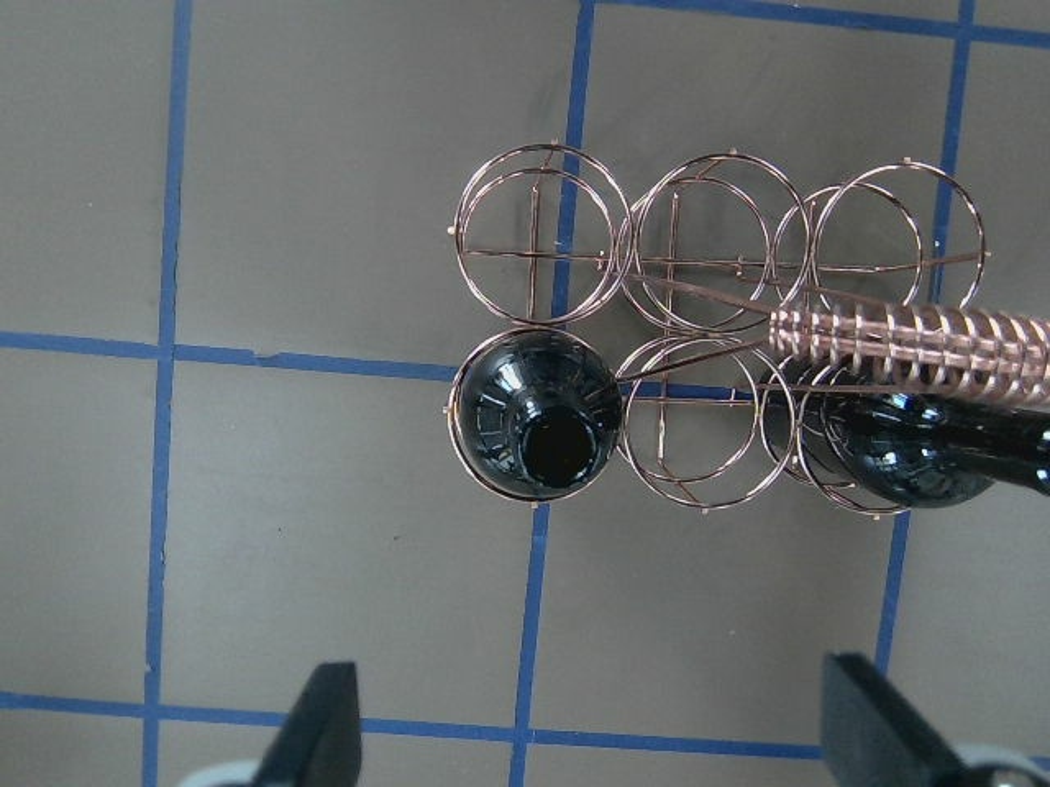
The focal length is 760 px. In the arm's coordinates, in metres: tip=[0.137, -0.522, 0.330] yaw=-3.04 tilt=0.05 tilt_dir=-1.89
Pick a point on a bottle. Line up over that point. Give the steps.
Bottle: at (537, 405)
Going straight down, the gripper lands at: (538, 459)
Gap right in the image ≈ -0.008 m
Gap up in the image ≈ 0.052 m
Image right, in the arm's axes = (cos(yaw), sin(yaw)) = (cos(-3.04), sin(-3.04)) = (-0.995, -0.101)
Image up, in the arm's axes = (-sin(yaw), cos(yaw)) = (0.101, -0.995)
Move = gap right × image right + gap up × image up = -0.008 × (-0.995, -0.101) + 0.052 × (0.101, -0.995) = (0.013, -0.051) m
Target = tip + move = (0.137, -0.522) + (0.013, -0.051) = (0.150, -0.573) m
Length of the move = √(0.013² + (-0.051)²) = 0.053 m
Already lined up (within 0.02 m)? 0.053 ≥ 0.02, so no
